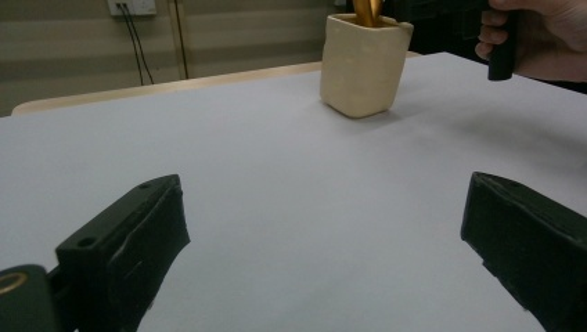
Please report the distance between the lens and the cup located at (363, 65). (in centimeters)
33.3

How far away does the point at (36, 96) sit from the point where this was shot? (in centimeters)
116.7

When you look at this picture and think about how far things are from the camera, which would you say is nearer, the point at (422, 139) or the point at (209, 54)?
point at (422, 139)

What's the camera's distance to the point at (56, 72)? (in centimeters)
116.4

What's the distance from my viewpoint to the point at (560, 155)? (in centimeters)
33.7

